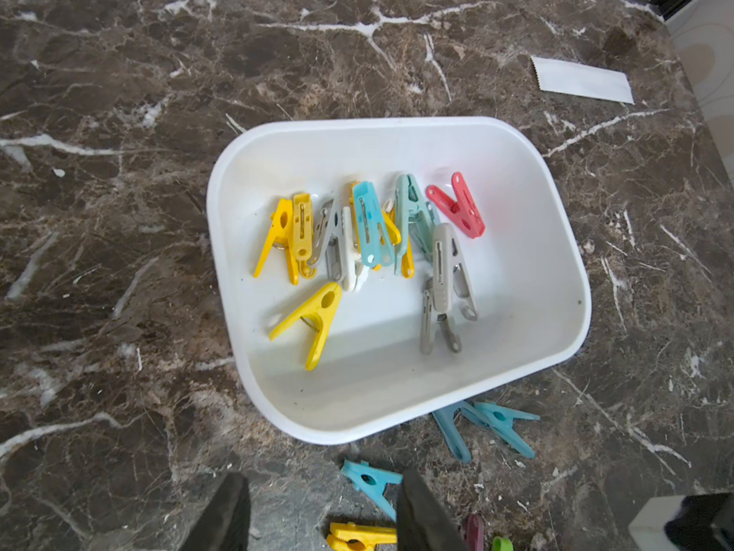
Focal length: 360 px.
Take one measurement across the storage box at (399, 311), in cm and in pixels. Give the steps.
Real size ≈ 16.9 cm
Opposite edges: (395, 118), (402, 422)
Size in the image = √((402 − 395)² + (422 − 118)²) = 304 px
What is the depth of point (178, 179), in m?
0.24
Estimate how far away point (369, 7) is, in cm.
33.2
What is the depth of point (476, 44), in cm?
36.8
